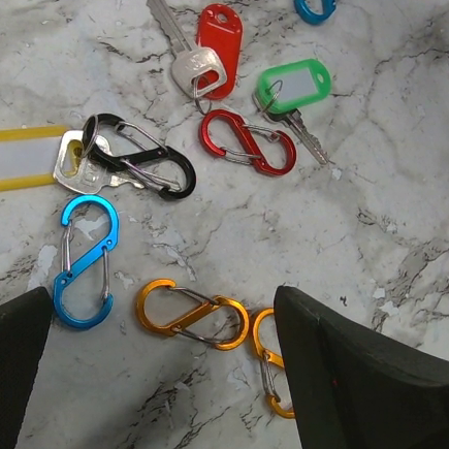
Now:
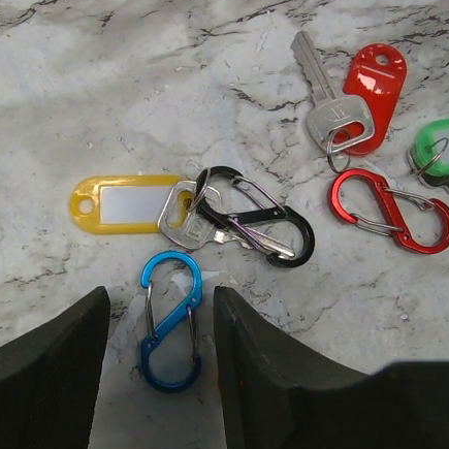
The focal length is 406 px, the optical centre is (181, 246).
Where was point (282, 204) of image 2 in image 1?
[163, 145]
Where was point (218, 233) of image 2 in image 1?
[112, 177]
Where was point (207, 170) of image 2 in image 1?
[95, 117]
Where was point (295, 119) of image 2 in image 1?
[161, 69]
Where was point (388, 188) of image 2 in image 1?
[244, 124]
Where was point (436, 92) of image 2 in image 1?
[265, 46]
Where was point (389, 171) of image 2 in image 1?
[242, 112]
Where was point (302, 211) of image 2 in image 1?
[181, 149]
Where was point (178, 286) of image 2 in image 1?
[82, 231]
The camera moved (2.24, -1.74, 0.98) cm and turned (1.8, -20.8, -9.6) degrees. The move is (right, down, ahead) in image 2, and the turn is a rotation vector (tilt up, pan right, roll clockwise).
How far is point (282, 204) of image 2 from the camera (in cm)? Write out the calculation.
In image 1: (163, 145)
Lens distortion: small
With the camera's turn undone = (163, 145) rotated by (-1.8, 20.8, 9.6) degrees = (331, 164)
Parallax in x = 331 - 282 = 49 px
Pixels from centre = 331 - 181 = 150 px
Depth = (focal length * move right - pixels from centre * move ahead) / parallax = (406 * 2.24 - 150 * 0.98) / 49 = (909.44 - 147) / 49 = 762.44 / 49 = 15.6 cm
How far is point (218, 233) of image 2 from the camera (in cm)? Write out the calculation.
In image 1: (112, 177)
Lens distortion: small
With the camera's turn undone = (112, 177) rotated by (-1.8, 20.8, 9.6) degrees = (272, 191)
Parallax in x = 272 - 218 = 54 px
Pixels from centre = 272 - 181 = 91 px
Depth = (focal length * move right - pixels from centre * move ahead) / parallax = (406 * 2.24 - 91 * 0.98) / 54 = (909.44 - 89.18) / 54 = 820.26 / 54 = 15.2 cm
